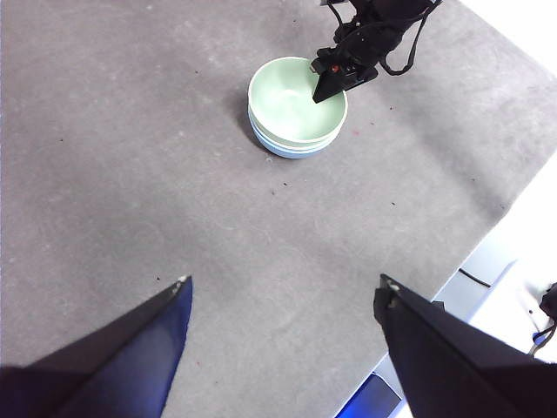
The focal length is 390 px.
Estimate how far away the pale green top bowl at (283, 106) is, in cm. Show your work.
True span ≈ 13.7 cm
Edges: (258, 69), (330, 134)
Apparent span = √((330 - 258)² + (134 - 69)²) = 97 px
Depth = focal length × true span / apparent span = 390 × 13.7 / 97 = 55.1 cm
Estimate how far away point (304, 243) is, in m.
0.544
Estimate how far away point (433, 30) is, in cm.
81.6
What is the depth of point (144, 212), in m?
0.523
